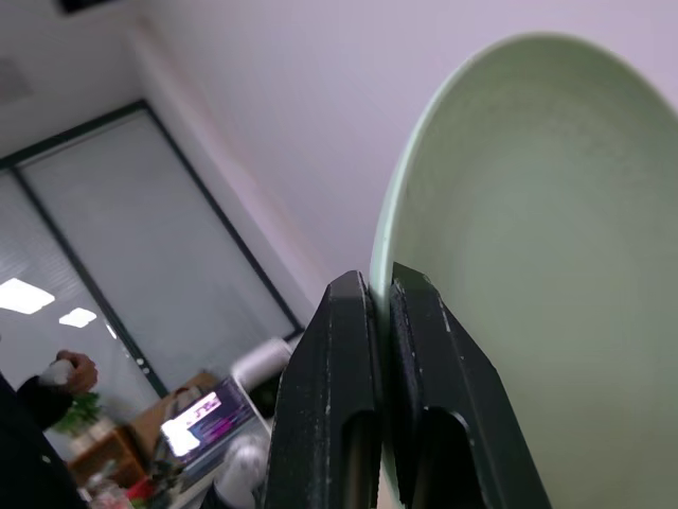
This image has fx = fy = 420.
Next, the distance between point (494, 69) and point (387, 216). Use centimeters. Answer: 6.3
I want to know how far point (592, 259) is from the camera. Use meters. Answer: 0.148
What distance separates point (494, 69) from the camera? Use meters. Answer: 0.116
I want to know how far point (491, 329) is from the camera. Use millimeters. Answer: 126
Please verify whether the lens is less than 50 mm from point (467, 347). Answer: no
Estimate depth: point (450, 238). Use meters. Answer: 0.123
